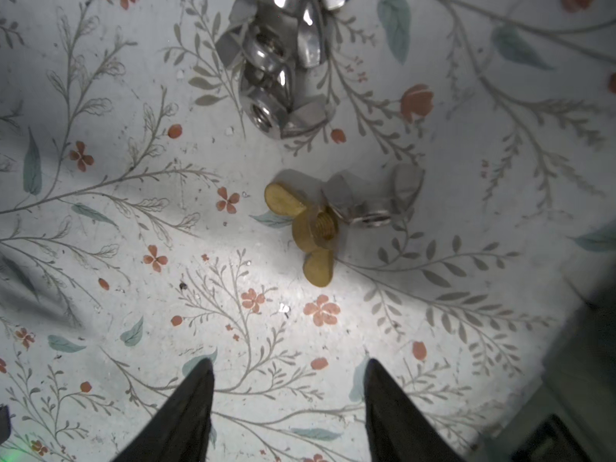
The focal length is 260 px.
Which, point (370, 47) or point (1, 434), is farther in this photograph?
point (1, 434)

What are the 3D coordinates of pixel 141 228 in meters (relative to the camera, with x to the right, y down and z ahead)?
(-0.090, -0.001, 0.133)

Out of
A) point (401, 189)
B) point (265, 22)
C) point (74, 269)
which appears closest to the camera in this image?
point (265, 22)

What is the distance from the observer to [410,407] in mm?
75

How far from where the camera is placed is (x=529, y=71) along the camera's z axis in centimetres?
9.4

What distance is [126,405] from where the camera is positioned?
0.561 ft

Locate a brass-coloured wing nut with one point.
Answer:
(315, 232)

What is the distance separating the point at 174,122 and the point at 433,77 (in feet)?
0.359

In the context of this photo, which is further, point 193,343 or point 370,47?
point 193,343

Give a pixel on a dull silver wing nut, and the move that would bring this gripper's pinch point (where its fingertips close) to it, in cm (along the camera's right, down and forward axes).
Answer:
(369,200), offset (3.3, -6.0, 1.4)

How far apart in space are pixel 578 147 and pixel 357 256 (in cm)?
8.5

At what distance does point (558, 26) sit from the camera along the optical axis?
0.090 metres

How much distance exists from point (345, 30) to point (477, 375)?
0.488 ft

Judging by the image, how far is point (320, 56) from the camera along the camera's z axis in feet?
0.314

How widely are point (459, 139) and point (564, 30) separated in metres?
0.041

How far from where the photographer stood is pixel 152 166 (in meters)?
0.123

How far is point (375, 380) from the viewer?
8.8cm

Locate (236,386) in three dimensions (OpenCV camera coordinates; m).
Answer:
(-0.043, 0.085, 0.151)

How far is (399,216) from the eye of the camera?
0.112m
